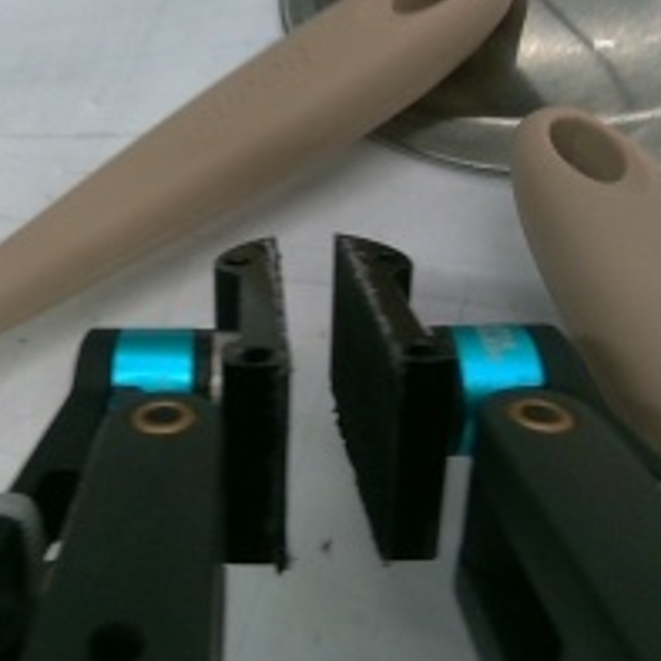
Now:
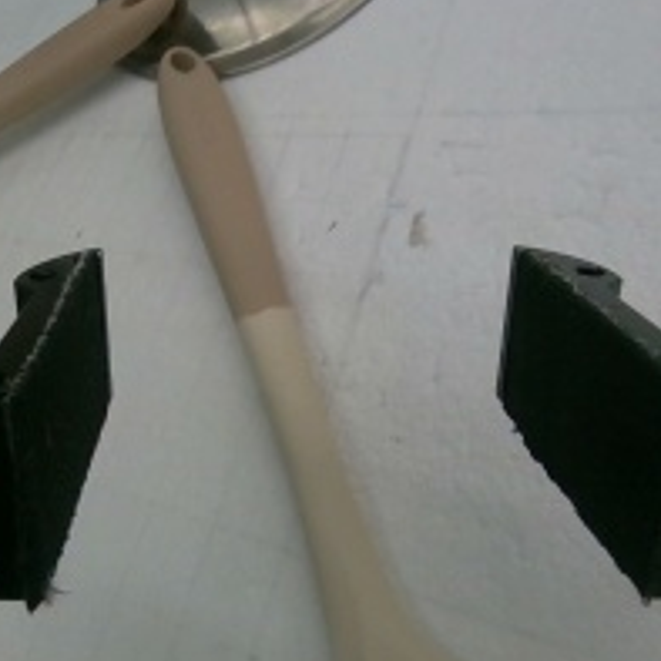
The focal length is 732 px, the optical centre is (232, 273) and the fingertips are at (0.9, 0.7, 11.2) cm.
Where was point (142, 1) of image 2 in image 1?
out of view
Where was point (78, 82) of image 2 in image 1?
[299, 166]
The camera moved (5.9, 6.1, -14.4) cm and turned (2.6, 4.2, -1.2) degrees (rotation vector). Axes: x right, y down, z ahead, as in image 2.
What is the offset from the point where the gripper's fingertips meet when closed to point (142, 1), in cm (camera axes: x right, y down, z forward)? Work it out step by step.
In image 1: out of view, so can't triangulate
Depth ≈ 26.5 cm
Right of the camera = (x − centre x) × depth / focal length = (142 − 232) × 26.5 / 732 = -3.3 cm
Down from the camera = (y − centre y) × depth / focal length = (1 − 273) × 26.5 / 732 = -9.8 cm
From the fingertips = (right, down, depth) − fingertips = (-3.3, -9.8, 26.5) − (0.9, 0.7, 11.2) = (-4.2, -10.5, 15.3) cm
Between the fingers? no
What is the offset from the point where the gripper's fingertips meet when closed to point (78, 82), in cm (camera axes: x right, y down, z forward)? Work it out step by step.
In image 1: (299, 166)
Lens distortion: small
With the camera's turn undone = (299, 166) rotated by (-2.6, -4.2, 1.2) degrees = (247, 201)
Parallax in x = 247 − 78 = 169 px
Pixels from centre = 247 − 232 = 15 px
Depth = (focal length × move right − pixels from centre × move ahead) / parallax = (732 × 5.9 − 15 × (-14.4)) / 169 = (4318.8 − (-216)) / 169 = 4534.8 / 169 = 26.8 cm
Right of the camera = (x − centre x) × depth / focal length = (78 − 232) × 26.8 / 732 = -5.6 cm
Down from the camera = (y − centre y) × depth / focal length = (82 − 273) × 26.8 / 732 = -7.0 cm
From the fingertips = (right, down, depth) − fingertips = (-5.6, -7.0, 26.8) − (0.9, 0.7, 11.2) = (-6.5, -7.7, 15.6) cm
Between the fingers? no
